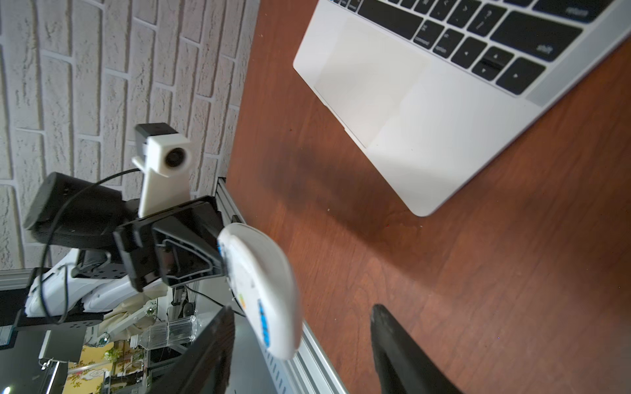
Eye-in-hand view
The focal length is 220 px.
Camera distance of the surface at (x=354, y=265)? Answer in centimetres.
23.7 centimetres
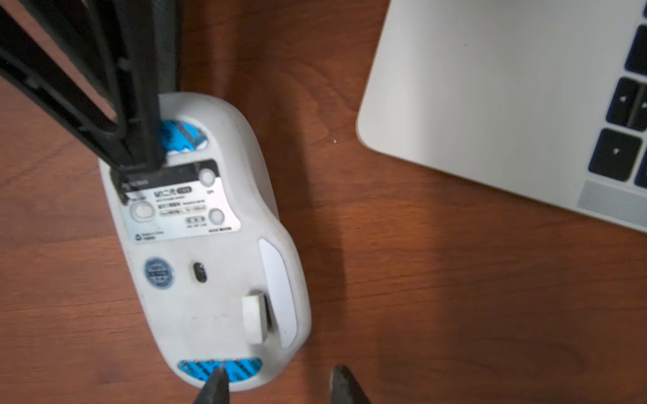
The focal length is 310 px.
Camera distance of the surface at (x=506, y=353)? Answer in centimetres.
14.9 centimetres
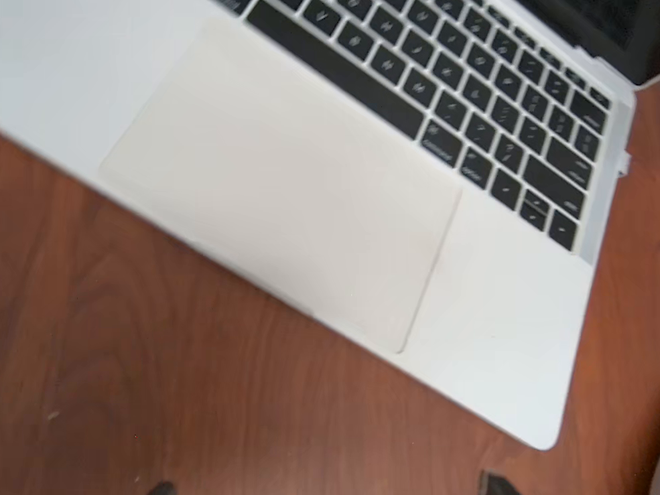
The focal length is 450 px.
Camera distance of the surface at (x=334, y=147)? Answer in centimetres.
20.3 centimetres
